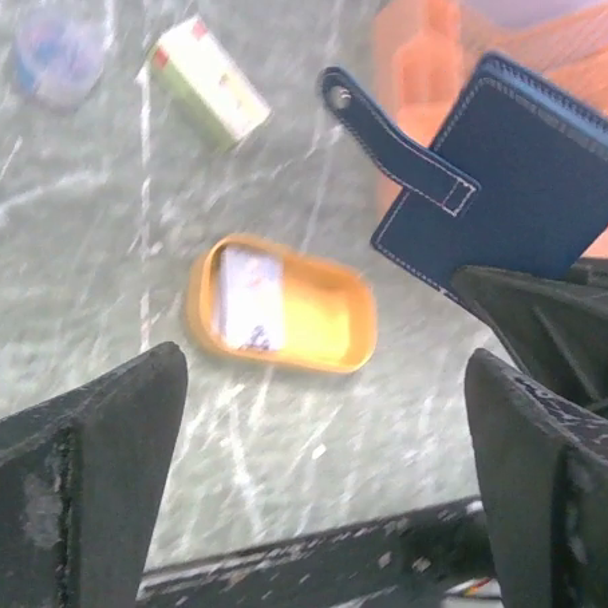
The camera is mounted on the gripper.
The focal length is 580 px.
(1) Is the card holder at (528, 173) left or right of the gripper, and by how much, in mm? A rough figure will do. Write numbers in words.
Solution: Right seventy-two millimetres.
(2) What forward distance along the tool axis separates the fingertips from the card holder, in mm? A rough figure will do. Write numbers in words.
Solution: Ninety millimetres.
